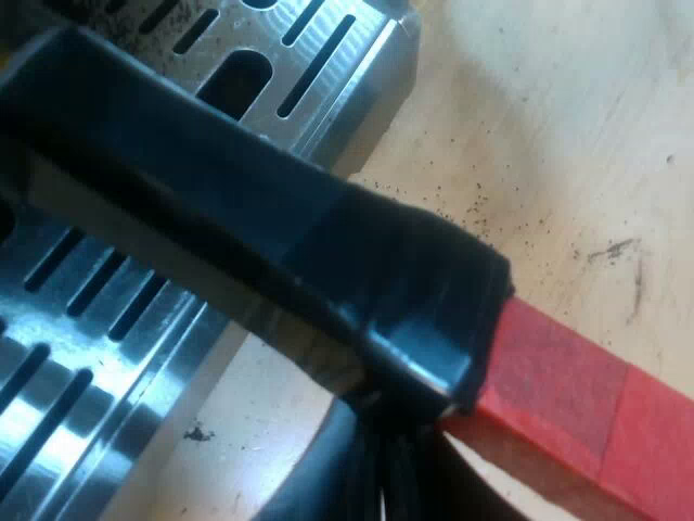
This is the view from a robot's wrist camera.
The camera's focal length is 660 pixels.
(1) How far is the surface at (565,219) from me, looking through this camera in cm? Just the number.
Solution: 38.2
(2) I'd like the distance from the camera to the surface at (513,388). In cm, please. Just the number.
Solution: 9.3
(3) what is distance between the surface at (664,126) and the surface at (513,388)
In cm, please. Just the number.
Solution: 40.6
